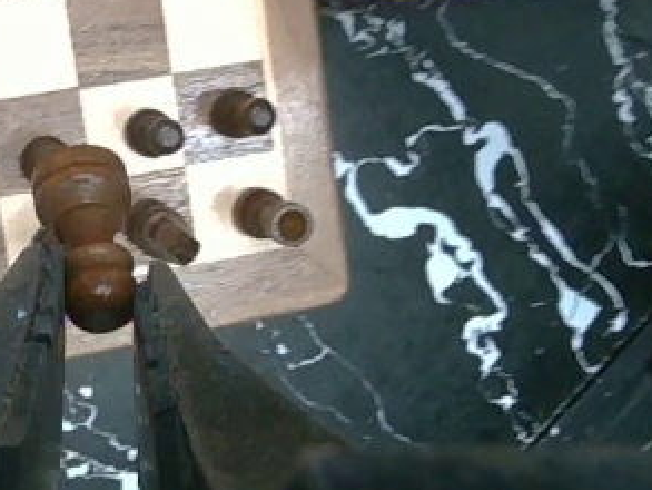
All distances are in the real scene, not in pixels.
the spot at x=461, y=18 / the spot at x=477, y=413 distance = 15.1 cm.
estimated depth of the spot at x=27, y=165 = 28.4 cm.
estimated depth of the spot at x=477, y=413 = 40.0 cm.
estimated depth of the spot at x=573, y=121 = 39.7 cm.
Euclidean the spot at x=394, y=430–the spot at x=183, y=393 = 30.3 cm.
